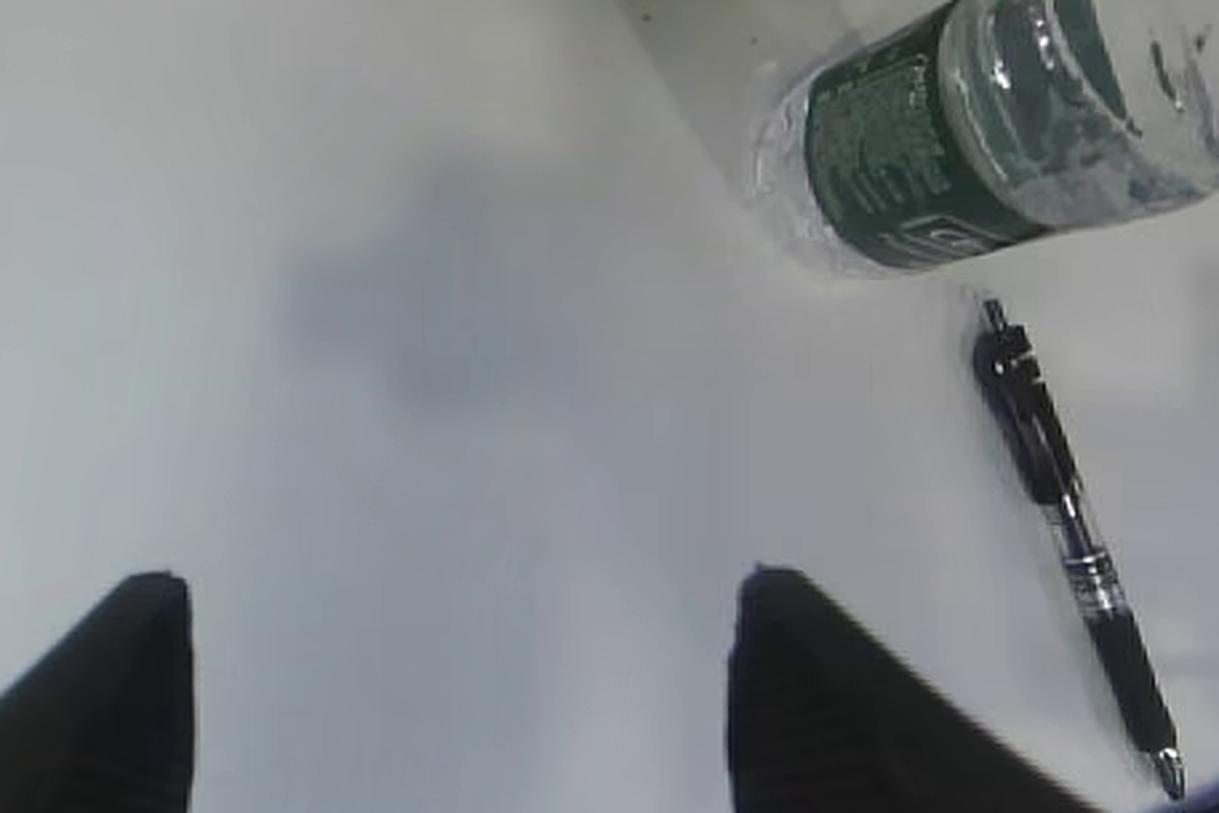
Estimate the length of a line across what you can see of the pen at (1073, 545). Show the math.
Real span ≈ 14.5 cm
Edge pixels: (984, 311), (1171, 799)
Apparent span = √((1171 - 984)² + (799 - 311)²) = 523 px
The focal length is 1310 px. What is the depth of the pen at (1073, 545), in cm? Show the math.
Depth = focal length × real span / apparent span = 1310 × 14.5 / 523 = 36.3 cm
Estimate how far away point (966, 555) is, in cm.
36.2
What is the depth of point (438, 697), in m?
0.311
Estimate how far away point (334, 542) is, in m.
0.308
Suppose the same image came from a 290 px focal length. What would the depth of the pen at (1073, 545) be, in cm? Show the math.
Depth = focal length × real span / apparent span = 290 × 14.5 / 523 = 8.0 cm
